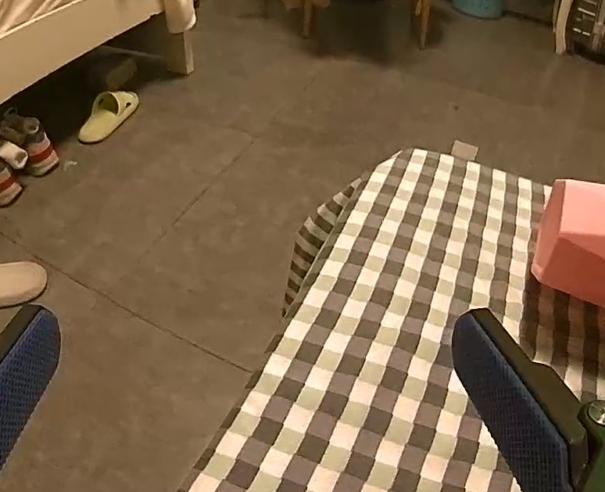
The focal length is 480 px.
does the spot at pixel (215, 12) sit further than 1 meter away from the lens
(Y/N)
Y
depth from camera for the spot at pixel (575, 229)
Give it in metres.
0.19 meters
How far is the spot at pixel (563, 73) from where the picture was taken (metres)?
1.67 meters
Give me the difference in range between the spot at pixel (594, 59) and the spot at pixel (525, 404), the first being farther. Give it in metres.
1.74 meters
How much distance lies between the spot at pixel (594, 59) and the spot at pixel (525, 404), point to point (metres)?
2.35 meters
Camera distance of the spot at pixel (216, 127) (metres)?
1.25 meters
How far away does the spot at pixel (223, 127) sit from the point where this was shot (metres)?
1.26 meters
